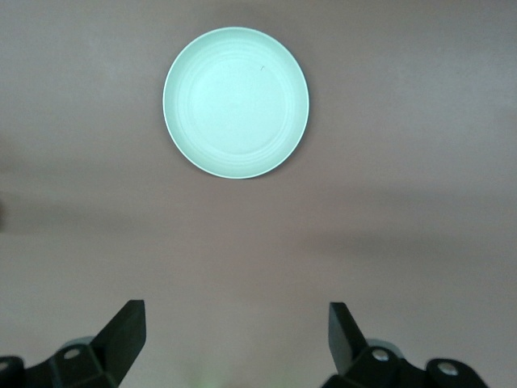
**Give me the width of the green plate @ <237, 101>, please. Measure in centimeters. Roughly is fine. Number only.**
23

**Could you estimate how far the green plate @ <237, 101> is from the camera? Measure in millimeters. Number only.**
501

